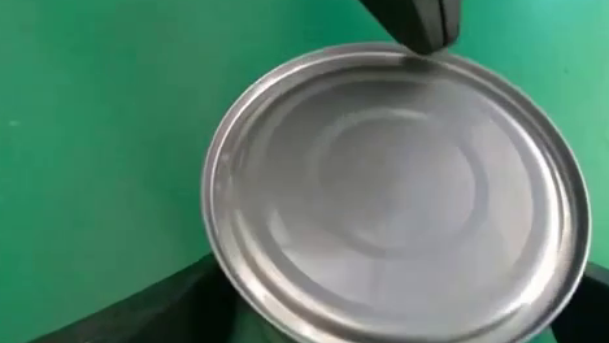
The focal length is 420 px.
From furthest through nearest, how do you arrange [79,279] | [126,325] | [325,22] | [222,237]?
[325,22]
[79,279]
[222,237]
[126,325]

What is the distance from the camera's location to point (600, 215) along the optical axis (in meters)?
0.12

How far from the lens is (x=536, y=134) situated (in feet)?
0.32

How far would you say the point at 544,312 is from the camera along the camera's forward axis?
0.08 m

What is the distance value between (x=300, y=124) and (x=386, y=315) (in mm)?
49

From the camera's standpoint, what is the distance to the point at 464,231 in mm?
88

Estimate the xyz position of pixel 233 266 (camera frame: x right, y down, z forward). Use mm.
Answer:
(-14, 20, 87)

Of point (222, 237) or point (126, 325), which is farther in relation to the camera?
point (222, 237)

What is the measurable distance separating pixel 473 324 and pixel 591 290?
0.085 ft

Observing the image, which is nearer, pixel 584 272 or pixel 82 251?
pixel 584 272

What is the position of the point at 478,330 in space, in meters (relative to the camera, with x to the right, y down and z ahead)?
(0.034, 0.031, 0.077)

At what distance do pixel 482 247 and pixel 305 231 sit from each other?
0.04 m

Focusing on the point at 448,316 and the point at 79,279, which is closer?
the point at 448,316

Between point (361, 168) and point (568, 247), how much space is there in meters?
0.05

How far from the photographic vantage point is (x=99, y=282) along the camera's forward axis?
0.374 ft

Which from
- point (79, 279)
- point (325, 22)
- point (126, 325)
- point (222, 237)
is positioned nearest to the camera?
point (126, 325)

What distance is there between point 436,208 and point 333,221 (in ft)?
0.08

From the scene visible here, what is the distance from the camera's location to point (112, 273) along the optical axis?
0.12 metres

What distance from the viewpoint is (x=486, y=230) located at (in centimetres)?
8.8

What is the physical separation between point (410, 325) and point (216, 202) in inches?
1.91

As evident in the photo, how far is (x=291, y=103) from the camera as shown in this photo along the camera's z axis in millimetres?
105

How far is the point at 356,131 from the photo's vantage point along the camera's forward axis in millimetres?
102

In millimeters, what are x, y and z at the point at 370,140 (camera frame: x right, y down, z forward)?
(16, -7, 100)
